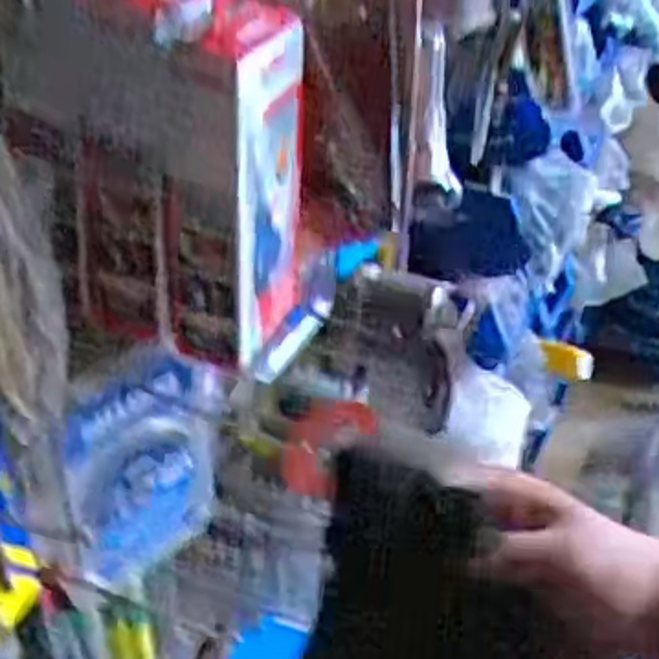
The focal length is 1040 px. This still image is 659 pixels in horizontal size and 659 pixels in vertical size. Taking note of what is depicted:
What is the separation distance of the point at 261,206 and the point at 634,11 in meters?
1.058

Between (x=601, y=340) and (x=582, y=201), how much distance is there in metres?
0.918

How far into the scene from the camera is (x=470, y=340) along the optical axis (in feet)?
4.033

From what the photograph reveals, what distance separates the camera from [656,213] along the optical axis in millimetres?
2037

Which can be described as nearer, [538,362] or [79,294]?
[79,294]

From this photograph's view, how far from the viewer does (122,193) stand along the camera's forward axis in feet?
1.986

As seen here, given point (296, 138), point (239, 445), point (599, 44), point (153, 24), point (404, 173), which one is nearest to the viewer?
point (153, 24)

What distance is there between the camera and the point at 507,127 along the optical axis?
1124mm

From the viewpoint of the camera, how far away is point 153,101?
56.4 centimetres

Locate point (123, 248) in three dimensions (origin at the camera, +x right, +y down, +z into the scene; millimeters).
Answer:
(-116, -45, 626)

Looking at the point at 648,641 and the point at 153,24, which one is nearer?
the point at 648,641

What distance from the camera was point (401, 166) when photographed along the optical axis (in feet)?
2.524

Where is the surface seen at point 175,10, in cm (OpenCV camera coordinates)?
(-7.7, -16.2, 57.4)

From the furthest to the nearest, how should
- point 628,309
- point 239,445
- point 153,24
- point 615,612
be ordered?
point 628,309 > point 239,445 > point 153,24 > point 615,612

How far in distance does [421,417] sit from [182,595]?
0.366 metres

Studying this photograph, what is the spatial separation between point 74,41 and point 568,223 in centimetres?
90.2

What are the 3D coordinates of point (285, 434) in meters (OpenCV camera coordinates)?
(-0.045, 0.108, 1.077)

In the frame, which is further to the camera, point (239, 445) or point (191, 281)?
point (239, 445)

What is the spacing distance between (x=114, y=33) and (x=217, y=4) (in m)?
0.055

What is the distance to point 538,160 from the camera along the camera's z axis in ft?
4.037

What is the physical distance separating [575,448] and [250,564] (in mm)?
1466

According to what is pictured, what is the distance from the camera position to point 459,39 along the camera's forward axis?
90.9 centimetres

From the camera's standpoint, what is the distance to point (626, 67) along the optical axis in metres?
1.585
